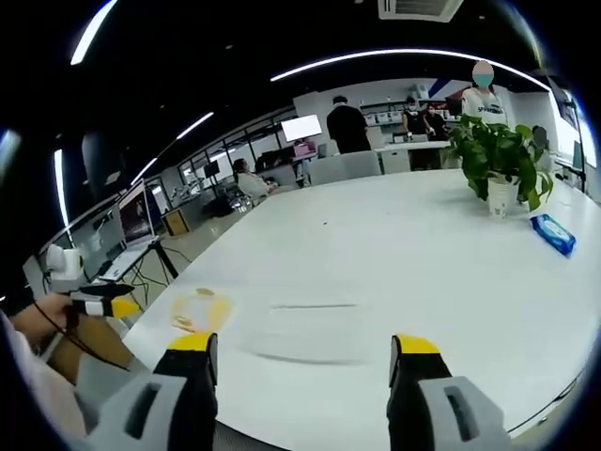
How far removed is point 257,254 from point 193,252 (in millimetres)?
2494

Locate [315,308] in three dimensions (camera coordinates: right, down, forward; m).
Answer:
(0.023, 0.122, 0.329)

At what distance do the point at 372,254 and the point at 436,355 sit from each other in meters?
0.359

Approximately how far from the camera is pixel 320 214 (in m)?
0.696

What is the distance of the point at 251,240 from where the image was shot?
0.676m

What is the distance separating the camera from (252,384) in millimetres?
221

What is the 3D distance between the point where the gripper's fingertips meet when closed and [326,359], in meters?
0.157

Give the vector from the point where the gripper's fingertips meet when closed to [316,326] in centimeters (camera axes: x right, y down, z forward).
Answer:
(1.3, 8.5, 16.6)

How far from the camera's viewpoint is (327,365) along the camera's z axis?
0.226 metres

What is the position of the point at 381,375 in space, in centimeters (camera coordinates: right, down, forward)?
(9.8, 16.8, 18.6)

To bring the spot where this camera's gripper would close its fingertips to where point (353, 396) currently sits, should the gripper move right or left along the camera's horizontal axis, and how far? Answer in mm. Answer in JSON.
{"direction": "right", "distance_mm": 50}

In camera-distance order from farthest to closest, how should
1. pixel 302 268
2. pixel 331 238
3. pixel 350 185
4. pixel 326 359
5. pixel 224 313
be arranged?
1. pixel 350 185
2. pixel 331 238
3. pixel 302 268
4. pixel 224 313
5. pixel 326 359

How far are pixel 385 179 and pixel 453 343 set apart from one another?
822 millimetres

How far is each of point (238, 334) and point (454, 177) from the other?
3.225 feet

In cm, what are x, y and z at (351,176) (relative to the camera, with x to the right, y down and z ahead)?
(29.5, -36.8, 110.4)

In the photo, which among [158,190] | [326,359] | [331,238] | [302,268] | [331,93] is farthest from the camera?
[158,190]

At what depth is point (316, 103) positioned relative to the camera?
12.989 feet

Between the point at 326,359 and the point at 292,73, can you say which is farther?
the point at 292,73

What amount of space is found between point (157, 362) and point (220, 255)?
0.424 m

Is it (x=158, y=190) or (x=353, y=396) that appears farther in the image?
(x=158, y=190)

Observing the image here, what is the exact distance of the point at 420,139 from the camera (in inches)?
116.93

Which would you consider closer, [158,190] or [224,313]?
[224,313]

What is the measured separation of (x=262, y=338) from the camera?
0.298 meters

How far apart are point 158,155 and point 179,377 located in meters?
5.701

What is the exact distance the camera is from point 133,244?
2.104 feet

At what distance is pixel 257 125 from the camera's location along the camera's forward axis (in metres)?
4.462

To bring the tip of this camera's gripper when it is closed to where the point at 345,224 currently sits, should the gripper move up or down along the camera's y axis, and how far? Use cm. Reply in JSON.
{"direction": "up", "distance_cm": 9.8}
